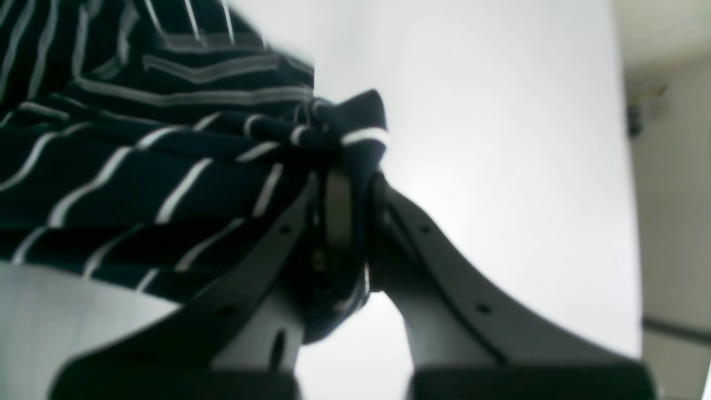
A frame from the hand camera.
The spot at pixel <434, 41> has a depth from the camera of 0.322 meters.
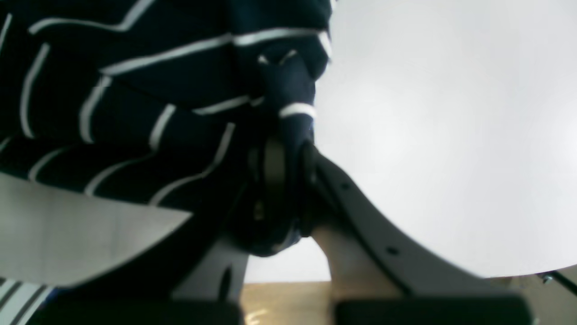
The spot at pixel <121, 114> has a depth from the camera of 0.128 meters.
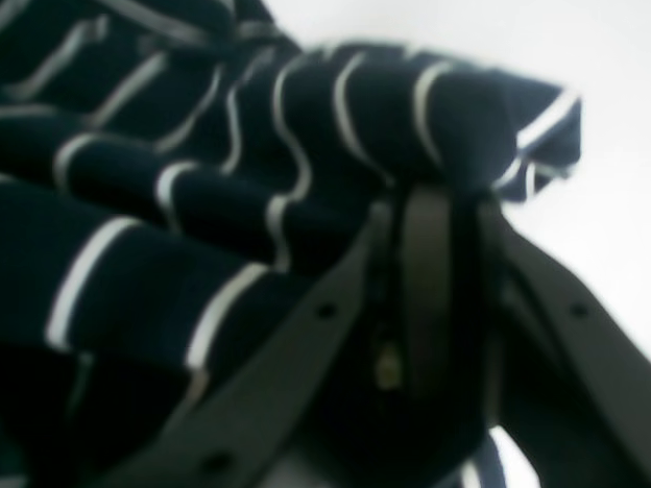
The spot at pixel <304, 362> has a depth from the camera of 0.077 meters.
